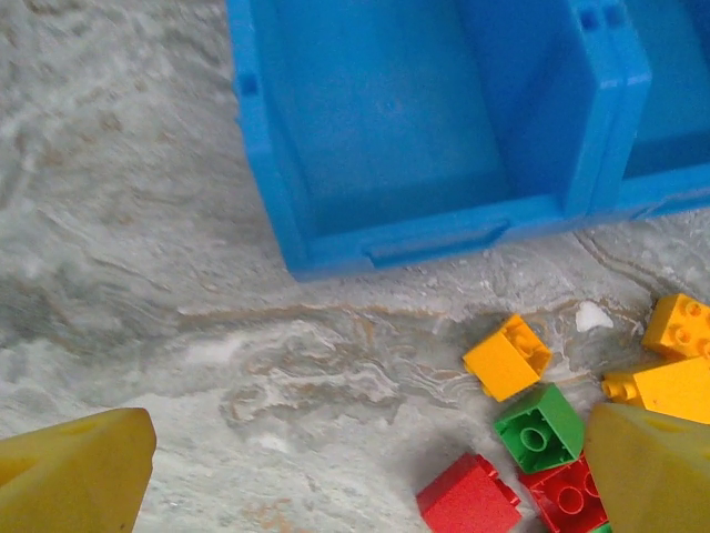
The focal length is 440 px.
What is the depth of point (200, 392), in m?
0.258
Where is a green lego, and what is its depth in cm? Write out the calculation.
Position in the image: (540, 430)
Edge pixels: (511, 454), (573, 411)
Size in the image = sqrt((573 - 511)^2 + (454 - 411)^2) = 75 px
Actual size ≈ 4.1 cm
Distance = focal length * actual size / size in the image = 440 * 4.1 / 75 = 24.1 cm
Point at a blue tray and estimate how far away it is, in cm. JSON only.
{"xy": [417, 130], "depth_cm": 28.9}
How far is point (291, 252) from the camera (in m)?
0.207
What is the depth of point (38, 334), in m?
0.270
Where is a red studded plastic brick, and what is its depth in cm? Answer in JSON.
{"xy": [467, 500], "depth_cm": 21.1}
